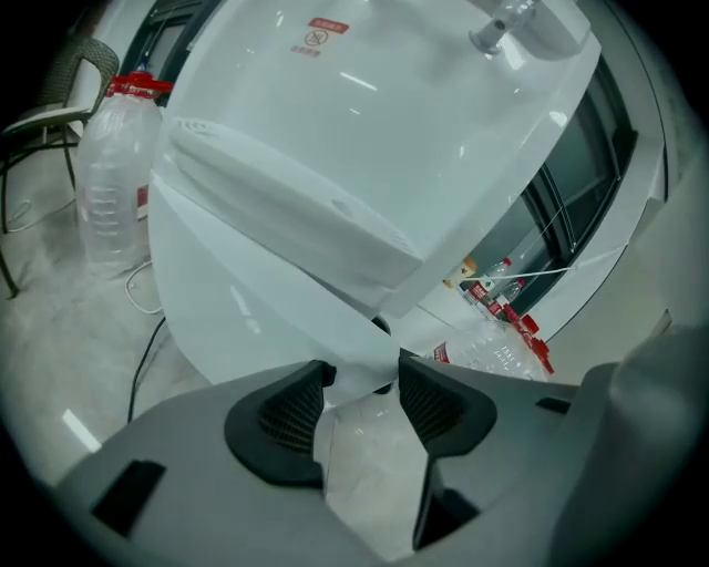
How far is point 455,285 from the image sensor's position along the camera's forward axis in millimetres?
540

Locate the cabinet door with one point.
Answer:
[238, 299]

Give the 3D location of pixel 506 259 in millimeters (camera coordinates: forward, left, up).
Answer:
(513, -572, 82)

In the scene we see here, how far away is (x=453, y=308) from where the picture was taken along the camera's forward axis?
22.24 inches

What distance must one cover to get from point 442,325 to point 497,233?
0.891 meters

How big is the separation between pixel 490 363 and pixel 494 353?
0.116 feet

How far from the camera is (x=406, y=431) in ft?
1.461

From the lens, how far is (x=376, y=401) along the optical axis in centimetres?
49.1

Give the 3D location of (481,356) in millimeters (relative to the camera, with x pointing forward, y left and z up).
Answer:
(453, -411, -250)

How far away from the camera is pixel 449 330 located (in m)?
0.580

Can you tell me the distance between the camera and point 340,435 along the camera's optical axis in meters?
0.354

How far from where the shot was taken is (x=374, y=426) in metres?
0.417

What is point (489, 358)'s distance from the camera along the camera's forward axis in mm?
432
